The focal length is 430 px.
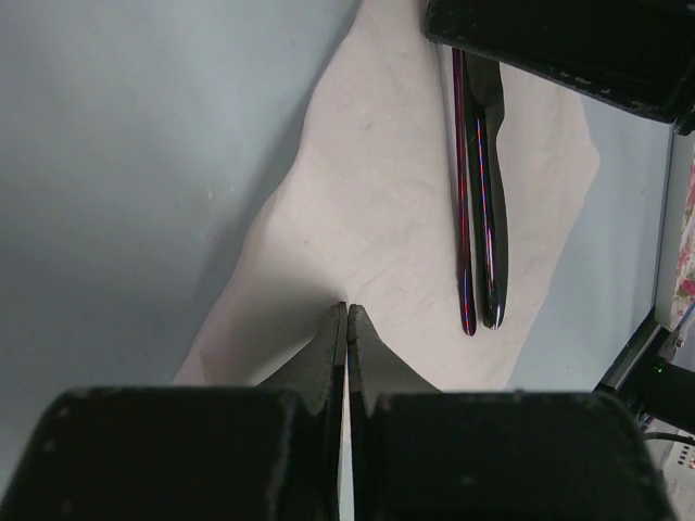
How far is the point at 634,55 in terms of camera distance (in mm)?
109

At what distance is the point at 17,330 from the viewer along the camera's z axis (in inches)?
3.61

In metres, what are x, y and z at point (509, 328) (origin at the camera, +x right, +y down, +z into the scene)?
(0.090, 0.037, 0.241)

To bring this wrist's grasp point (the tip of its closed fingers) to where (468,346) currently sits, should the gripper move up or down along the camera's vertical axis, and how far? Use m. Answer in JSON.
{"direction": "down", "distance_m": 0.025}

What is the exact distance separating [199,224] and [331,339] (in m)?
0.05

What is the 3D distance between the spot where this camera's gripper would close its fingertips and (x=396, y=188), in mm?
49

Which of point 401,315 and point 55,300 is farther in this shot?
point 401,315

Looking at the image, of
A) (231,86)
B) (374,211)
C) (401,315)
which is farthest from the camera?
(401,315)

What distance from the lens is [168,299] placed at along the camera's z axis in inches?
4.40

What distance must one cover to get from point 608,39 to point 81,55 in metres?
0.13

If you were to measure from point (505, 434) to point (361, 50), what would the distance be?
0.416ft

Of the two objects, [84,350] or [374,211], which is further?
[374,211]

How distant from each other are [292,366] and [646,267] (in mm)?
425

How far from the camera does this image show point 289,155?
0.12m

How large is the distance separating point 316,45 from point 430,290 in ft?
0.35

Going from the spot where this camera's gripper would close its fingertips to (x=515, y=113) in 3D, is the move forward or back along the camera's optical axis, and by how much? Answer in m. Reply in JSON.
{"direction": "forward", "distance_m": 0.044}

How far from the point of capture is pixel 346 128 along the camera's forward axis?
135 mm

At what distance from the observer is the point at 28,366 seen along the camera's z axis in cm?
9.5

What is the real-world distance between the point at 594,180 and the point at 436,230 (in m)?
0.16

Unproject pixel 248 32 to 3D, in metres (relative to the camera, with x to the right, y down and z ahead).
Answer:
(-0.027, -0.060, 0.109)

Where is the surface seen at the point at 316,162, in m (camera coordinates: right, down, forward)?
(-0.011, -0.031, 0.130)

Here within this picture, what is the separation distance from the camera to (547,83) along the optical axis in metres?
0.20

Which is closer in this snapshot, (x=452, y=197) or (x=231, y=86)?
(x=231, y=86)

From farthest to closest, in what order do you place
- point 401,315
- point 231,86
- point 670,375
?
point 670,375, point 401,315, point 231,86

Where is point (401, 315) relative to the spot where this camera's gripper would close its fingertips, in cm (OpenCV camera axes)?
(2.2, 0.4, 2.5)

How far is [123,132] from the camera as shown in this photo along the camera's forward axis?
0.10 metres

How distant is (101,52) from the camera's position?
90 mm
